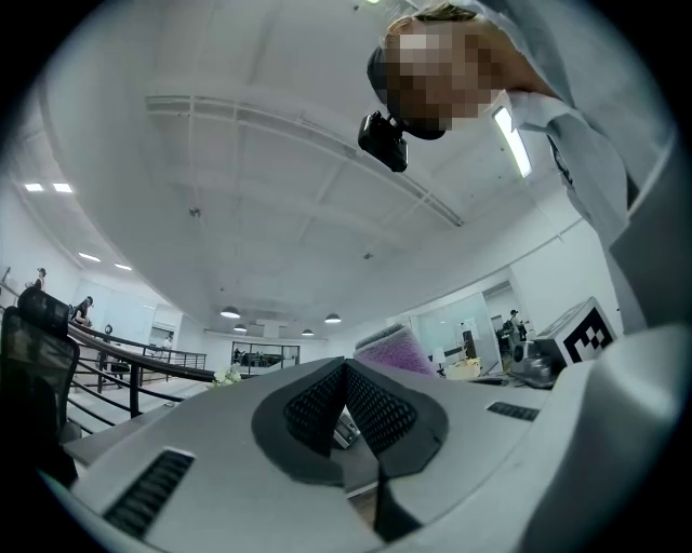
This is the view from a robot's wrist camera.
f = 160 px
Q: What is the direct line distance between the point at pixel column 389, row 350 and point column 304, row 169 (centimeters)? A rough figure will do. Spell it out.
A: Two hundred sixty-eight centimetres
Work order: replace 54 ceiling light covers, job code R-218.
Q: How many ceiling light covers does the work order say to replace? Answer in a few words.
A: 54 light covers
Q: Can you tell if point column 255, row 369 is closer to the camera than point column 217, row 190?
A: No
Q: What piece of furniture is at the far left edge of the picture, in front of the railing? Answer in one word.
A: Chair
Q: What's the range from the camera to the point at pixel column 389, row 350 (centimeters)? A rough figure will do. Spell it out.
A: Thirteen centimetres
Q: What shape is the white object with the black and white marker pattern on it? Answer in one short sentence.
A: It is shaped like a box, with flat square-looking sides.
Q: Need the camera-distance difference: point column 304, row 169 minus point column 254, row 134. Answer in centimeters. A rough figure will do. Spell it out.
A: Fifty-eight centimetres
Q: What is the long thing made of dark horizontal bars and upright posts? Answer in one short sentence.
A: It is a railing.
